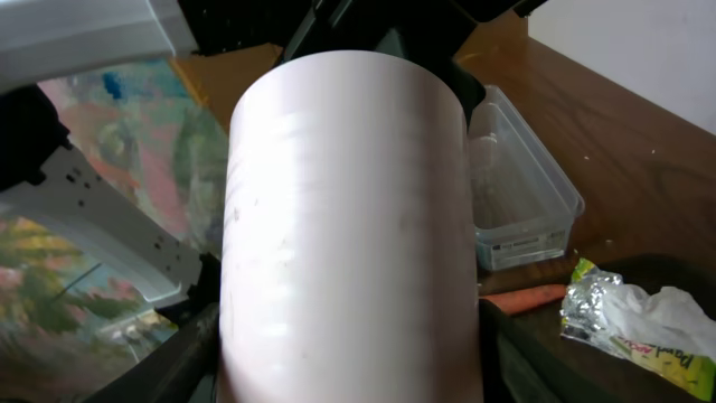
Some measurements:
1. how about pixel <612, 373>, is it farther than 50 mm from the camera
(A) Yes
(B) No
(A)
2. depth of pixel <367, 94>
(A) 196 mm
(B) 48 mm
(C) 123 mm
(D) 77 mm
(D)
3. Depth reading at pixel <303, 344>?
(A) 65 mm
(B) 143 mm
(A)
